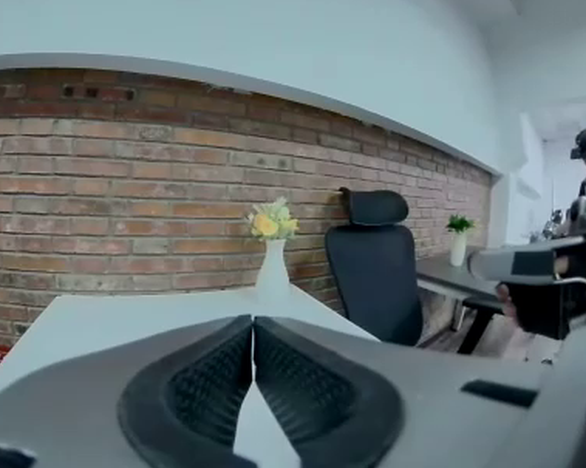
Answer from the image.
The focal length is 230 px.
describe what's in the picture A black gripper points at a white table holding a white vase of yellow flowers, with a black office chair, a desk with a green plant and a brick wall behind it.
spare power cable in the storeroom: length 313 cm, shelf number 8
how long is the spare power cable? The spare power cable is 313 cm long.
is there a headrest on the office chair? Yes, the chair has a headrest.
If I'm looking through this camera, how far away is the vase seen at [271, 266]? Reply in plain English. The vase seen at [271, 266] appears at a camera distance of 705 mm.
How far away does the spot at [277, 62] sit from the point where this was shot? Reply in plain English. Relative to the camera, the spot at [277, 62] sits at a depth of 617 mm.
